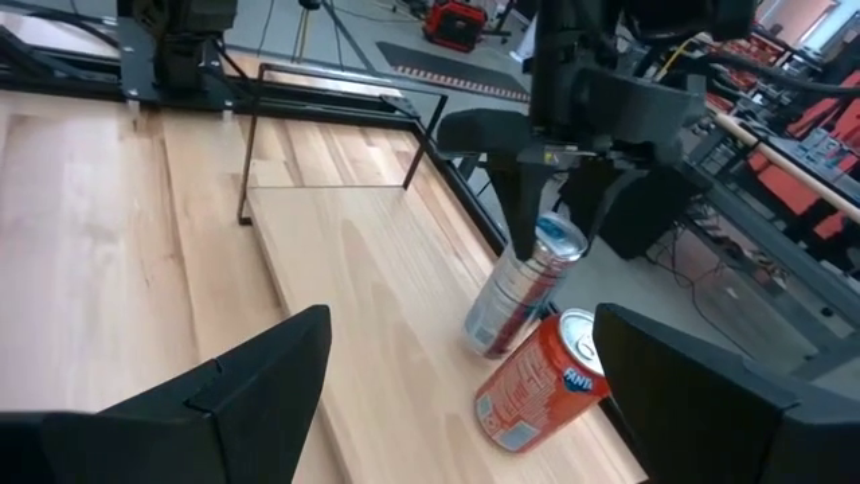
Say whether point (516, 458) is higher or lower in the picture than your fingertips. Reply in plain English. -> In the picture, point (516, 458) appears lower than the fingertips.
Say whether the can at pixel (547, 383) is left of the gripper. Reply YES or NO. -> NO
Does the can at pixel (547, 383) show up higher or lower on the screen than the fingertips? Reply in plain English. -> In the image, the can at pixel (547, 383) appears lower than the fingertips.
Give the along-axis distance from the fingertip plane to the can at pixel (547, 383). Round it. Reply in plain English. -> Ignoring sideways offset, the can at pixel (547, 383) is ahead of the fingertips along the gripper's axis by 15 centimeters.
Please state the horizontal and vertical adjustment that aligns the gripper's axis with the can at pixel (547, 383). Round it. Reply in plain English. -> To line the gripper up with the can at pixel (547, 383) in its own frame, it should move 7 centimeters right and 14 centimeters down.
